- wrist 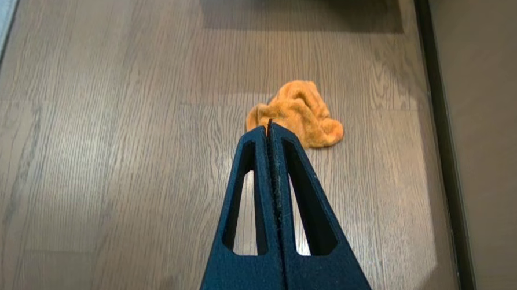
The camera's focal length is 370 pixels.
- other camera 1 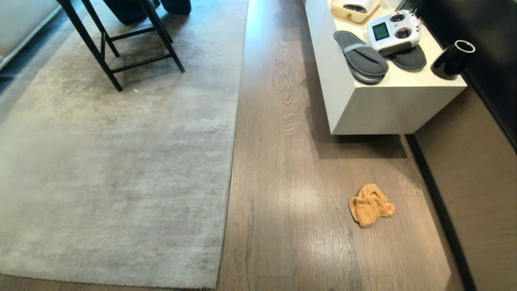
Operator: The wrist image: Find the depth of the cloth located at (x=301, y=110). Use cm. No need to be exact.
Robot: 71 centimetres
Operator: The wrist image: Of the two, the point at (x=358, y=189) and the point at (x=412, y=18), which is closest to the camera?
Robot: the point at (x=358, y=189)
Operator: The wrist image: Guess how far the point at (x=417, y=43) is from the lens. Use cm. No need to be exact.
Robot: 83 centimetres
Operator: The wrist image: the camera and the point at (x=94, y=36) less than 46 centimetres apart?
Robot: no
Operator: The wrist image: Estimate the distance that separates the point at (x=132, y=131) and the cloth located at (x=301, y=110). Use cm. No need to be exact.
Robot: 33 centimetres
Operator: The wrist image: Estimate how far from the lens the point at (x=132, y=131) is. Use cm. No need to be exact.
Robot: 72 centimetres
